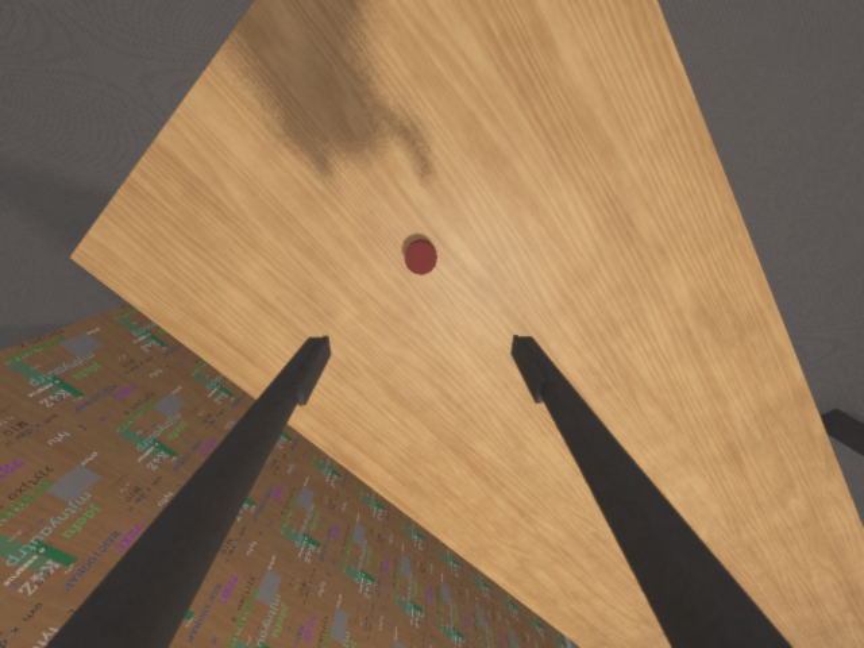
The gripper-frame move from the fingertips to pixel (143, 195) is 28 cm to the left, 5 cm up and 23 cm forward.
Relative to the gripper, pixel (639, 413) is on the right.
In the gripper's forward direction, the gap from the tips to the cap measures 20 cm.
For the fingers to point right at pixel (639, 413), the wrist-cam view says move down.
The distance between the lens and pixel (440, 408) is 42 cm.
Seen from the wrist camera, pixel (440, 408) sits off the gripper axis vertically, at 22 cm down.
With the gripper as reference, pixel (440, 408) sits to the right.
